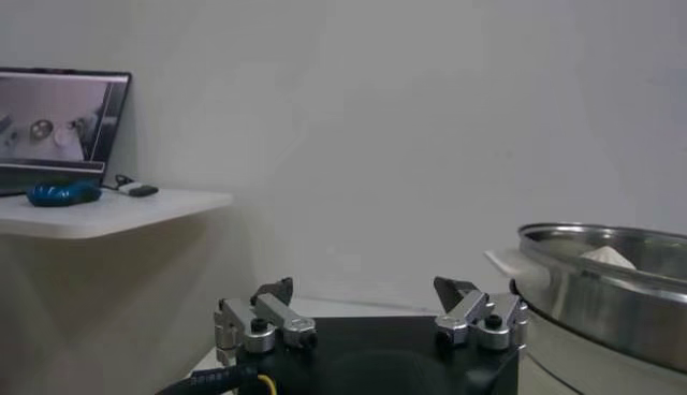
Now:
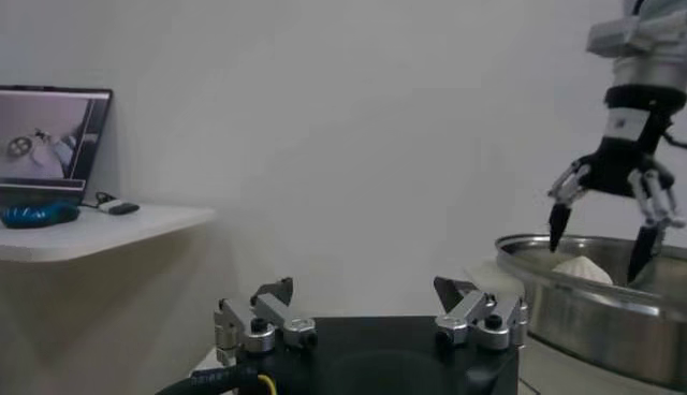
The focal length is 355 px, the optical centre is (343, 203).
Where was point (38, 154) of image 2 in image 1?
[59, 136]
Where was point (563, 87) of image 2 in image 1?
[589, 73]
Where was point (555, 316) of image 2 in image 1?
[581, 303]
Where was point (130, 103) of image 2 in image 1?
[148, 87]
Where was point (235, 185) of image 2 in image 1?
[251, 169]
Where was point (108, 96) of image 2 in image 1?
[127, 79]
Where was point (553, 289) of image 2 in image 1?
[580, 276]
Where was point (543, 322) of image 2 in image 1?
[569, 309]
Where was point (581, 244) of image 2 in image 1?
[606, 234]
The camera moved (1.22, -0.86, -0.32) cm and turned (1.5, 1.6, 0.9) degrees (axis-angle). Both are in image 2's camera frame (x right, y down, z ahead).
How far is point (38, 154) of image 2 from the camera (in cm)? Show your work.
In image 1: (59, 136)
Lens distortion: small
Without the rotation = (59, 136) rotated by (-1.5, -1.6, -0.9) degrees = (43, 149)
Shift in x = 43 - 38 = 5 px, too small to triangulate
Depth by eye ≈ 68.2 cm
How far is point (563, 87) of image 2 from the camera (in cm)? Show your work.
In image 1: (589, 73)
Lens distortion: small
Without the rotation = (589, 73) rotated by (-1.5, -1.6, -0.9) degrees = (571, 82)
Shift in x = 571 - 563 = 8 px, too small to triangulate
Depth by eye ≈ 63.9 cm
